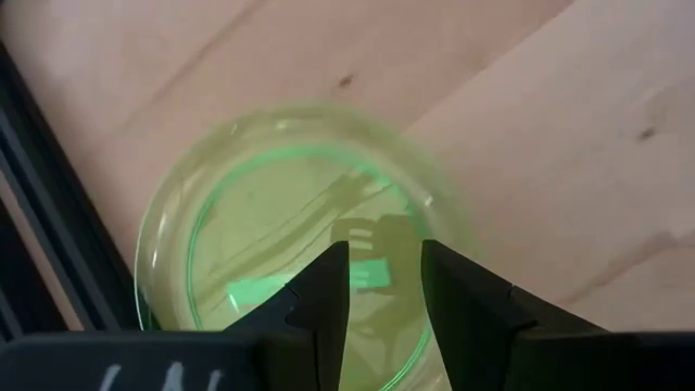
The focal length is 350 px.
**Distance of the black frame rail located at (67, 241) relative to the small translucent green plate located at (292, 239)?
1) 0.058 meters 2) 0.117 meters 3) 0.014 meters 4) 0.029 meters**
2

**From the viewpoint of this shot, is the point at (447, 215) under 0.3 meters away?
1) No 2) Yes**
2

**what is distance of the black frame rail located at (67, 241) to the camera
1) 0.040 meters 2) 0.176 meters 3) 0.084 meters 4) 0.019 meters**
2

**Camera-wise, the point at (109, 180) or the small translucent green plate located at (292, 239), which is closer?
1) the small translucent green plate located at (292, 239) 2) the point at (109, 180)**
1

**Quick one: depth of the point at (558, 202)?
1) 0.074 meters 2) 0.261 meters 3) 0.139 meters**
3

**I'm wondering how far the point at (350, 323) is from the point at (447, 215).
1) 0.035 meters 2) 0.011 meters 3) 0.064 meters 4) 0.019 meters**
3

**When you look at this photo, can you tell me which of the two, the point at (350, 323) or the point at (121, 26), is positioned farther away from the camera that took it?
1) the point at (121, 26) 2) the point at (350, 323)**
1

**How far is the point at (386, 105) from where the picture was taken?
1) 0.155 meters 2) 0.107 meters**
1

